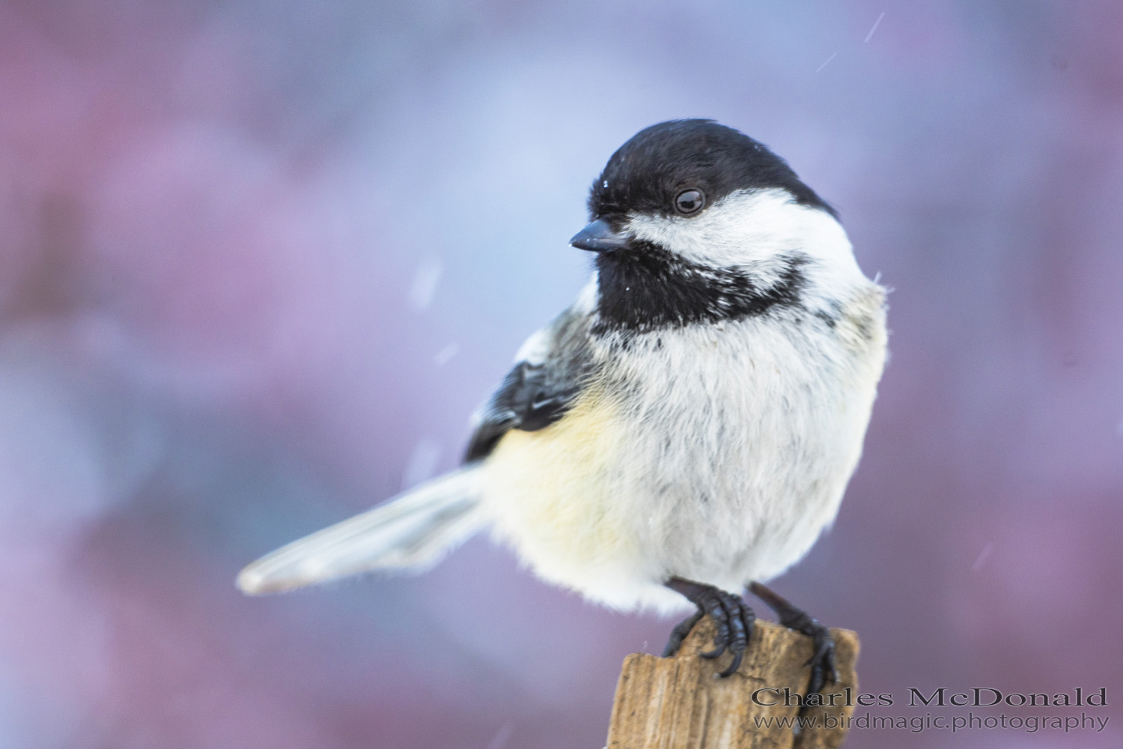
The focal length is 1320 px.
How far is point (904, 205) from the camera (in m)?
0.242
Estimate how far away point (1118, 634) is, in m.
0.203
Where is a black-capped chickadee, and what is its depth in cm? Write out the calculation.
Location: (660, 402)
Opposite edges: (274, 591), (835, 218)
Size in pixels = sqrt((835 - 274)^2 + (591 - 218)^2) = 674 px
Real size: about 8.8 cm
Distance = focal length * real size / size in pixels = 1320 * 8.8 / 674 = 17.2 cm
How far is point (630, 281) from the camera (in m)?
0.172
